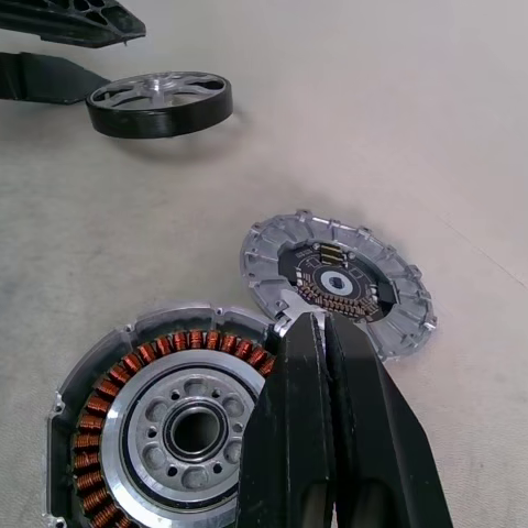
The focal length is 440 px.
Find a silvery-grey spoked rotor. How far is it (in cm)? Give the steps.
Location: (305, 263)
Opposite edges: (241, 257), (431, 308)
Size in the image = √((431 - 241)² + (308 - 257)²) = 197 px
Physical size ≈ 8.6 cm
Distance from the camera = focal length · physical size / size in the image = 440 · 8.6 / 197 = 19.2 cm
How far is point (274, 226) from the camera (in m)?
0.20
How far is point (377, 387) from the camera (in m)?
0.07
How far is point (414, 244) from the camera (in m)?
0.23
